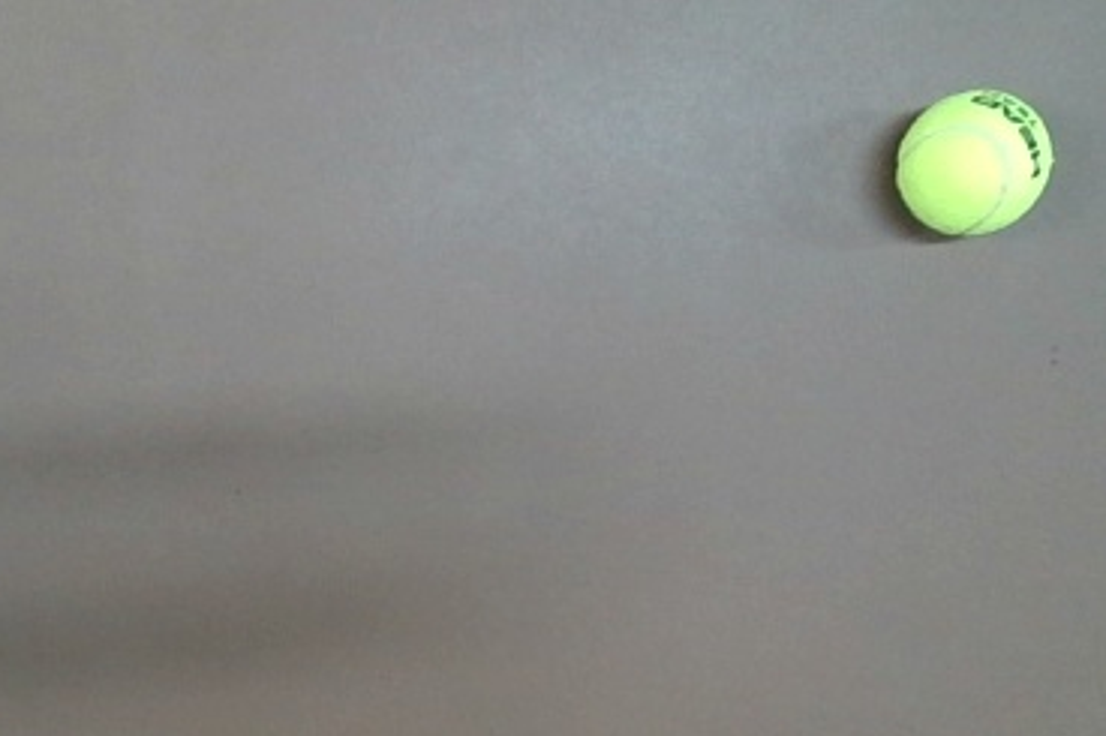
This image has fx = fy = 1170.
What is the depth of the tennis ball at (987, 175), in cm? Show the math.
Physical size ≈ 6.5 cm
Endpoints: (924, 112), (1024, 212)
Apparent size = √((1024 - 924)² + (212 - 112)²) = 141 px
Distance from the camera = focal length · physical size / apparent size = 1170 · 6.5 / 141 = 53.9 cm
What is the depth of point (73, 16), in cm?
59.1
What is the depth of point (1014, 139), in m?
0.522
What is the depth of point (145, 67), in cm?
59.4
